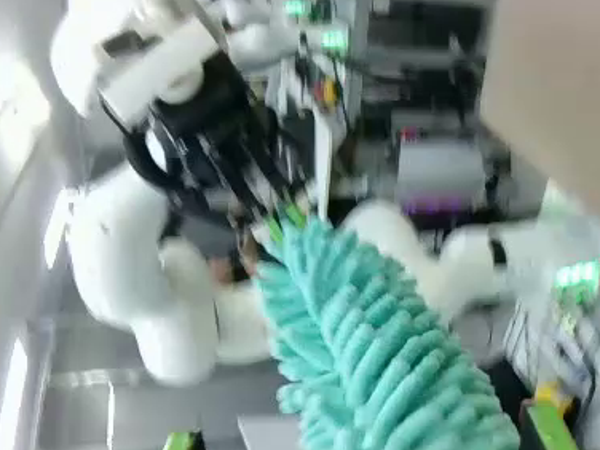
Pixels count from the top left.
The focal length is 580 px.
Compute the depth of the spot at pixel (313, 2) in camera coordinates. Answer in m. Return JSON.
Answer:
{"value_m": 2.474}
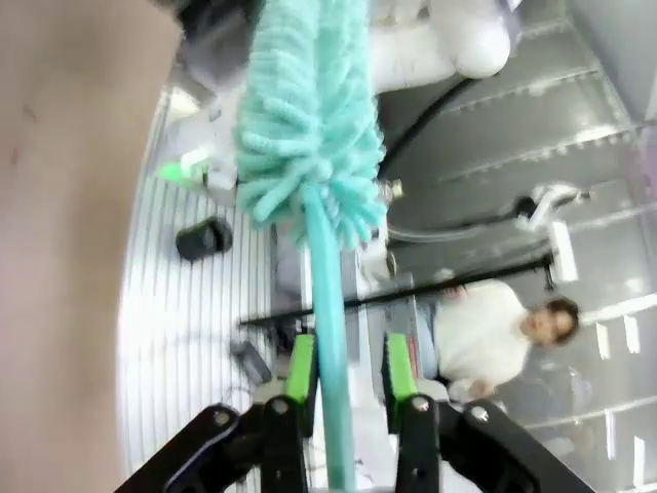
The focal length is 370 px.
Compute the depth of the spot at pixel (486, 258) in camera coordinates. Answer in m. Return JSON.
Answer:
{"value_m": 2.461}
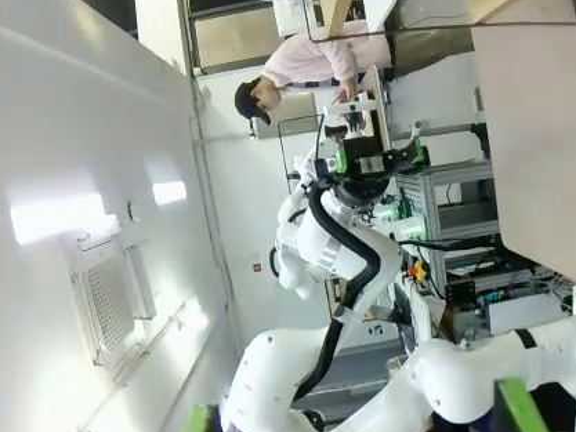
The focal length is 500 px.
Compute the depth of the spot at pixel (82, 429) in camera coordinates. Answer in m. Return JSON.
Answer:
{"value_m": 2.246}
